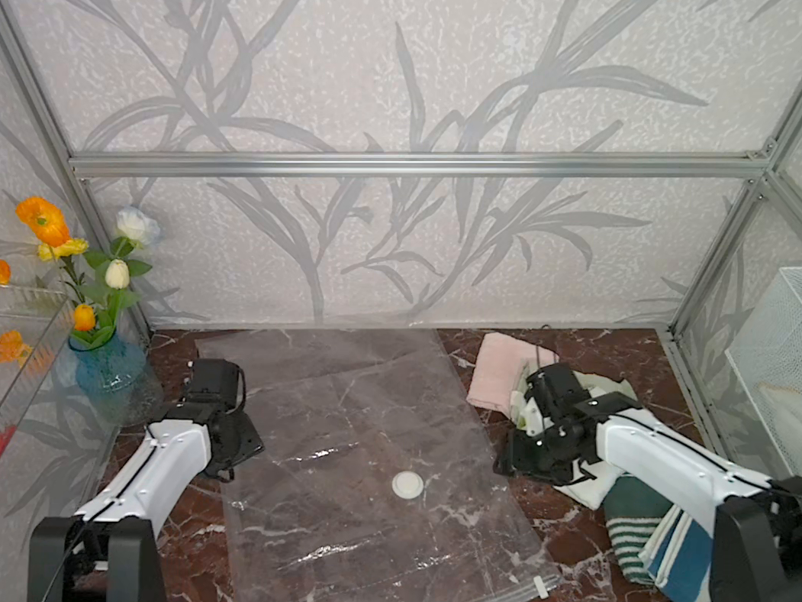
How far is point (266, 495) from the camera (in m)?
0.975
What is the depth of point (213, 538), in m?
0.929
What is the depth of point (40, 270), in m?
0.921
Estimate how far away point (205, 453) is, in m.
0.635
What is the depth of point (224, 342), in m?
1.190
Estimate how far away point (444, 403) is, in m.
1.109
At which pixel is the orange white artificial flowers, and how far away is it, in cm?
(97, 281), 92.9 cm
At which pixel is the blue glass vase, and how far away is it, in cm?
(116, 377), 98.9 cm
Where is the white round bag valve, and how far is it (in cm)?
(407, 484), 97.3 cm
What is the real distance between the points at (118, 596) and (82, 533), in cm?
6.6
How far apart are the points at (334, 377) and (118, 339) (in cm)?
40.5
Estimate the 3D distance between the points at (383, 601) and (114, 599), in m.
0.485
